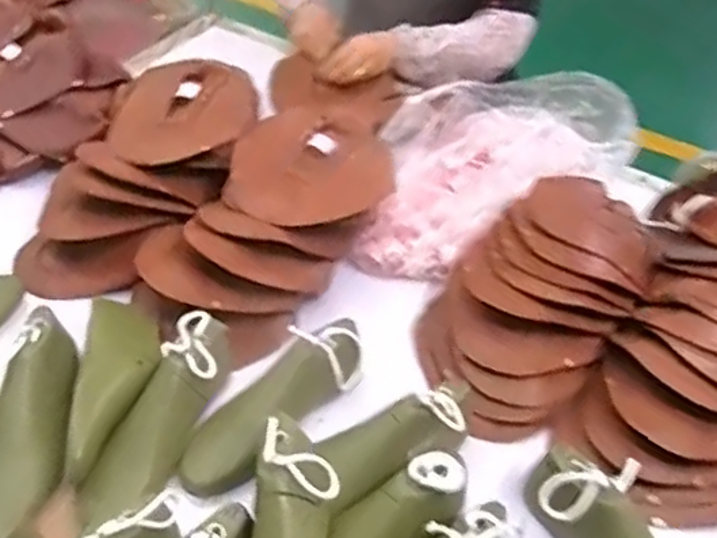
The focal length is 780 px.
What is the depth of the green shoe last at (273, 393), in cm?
82.3
